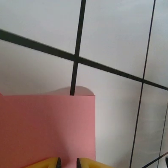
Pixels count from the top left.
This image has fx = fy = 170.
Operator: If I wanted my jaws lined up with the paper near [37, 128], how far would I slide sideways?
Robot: 16 mm left
